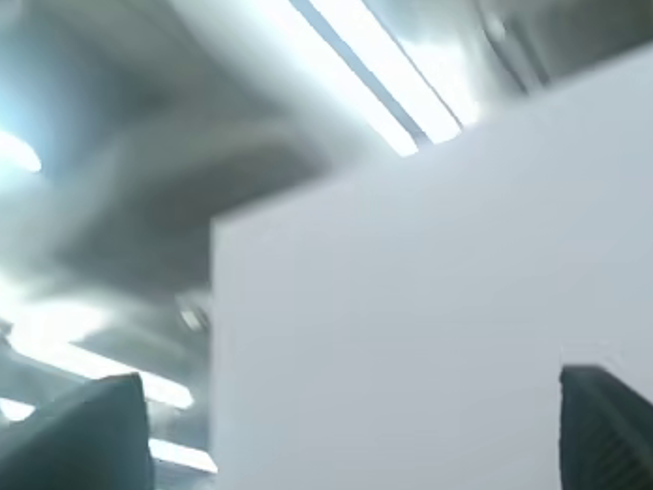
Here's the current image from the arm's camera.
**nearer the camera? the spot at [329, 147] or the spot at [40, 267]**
The spot at [329, 147]

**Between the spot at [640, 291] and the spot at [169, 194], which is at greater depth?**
The spot at [169, 194]

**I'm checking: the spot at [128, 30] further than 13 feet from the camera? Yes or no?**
No

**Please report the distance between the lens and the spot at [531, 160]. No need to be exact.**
2 feet

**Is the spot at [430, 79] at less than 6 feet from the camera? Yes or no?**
No

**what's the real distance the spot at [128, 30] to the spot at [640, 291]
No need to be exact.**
8 feet

